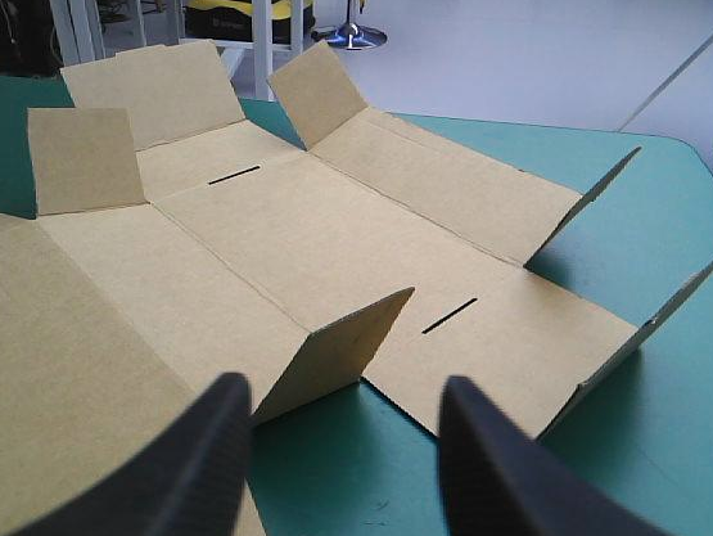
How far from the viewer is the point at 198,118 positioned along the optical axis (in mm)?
663

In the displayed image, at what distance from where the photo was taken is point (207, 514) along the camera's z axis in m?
0.09

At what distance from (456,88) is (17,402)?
7.994ft

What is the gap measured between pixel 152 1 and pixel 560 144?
2766 mm

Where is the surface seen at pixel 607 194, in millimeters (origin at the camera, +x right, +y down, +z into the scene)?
(247, -72, 635)

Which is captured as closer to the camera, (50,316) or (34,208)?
(50,316)

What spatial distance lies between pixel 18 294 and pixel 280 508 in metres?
0.26

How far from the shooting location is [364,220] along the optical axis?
0.57 meters

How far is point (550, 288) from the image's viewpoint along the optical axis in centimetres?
50.1

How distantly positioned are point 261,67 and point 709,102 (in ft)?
6.69

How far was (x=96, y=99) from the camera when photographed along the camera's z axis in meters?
0.59

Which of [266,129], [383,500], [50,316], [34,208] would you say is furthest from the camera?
[266,129]

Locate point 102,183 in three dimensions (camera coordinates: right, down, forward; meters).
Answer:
(-0.219, -0.073, 0.540)

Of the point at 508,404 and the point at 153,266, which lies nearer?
the point at 508,404

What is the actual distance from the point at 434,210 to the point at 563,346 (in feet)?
0.61

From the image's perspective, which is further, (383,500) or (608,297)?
(608,297)

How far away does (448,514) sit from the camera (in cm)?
11.4

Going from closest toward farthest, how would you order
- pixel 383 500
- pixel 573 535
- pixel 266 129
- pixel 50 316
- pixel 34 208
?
pixel 573 535
pixel 383 500
pixel 50 316
pixel 34 208
pixel 266 129

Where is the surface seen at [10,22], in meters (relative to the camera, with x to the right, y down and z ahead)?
(-1.426, -1.013, 2.577)

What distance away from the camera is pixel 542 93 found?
260.7 centimetres

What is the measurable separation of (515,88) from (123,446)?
2.55m

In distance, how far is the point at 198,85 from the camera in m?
0.66

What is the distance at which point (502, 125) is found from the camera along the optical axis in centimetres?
76.1
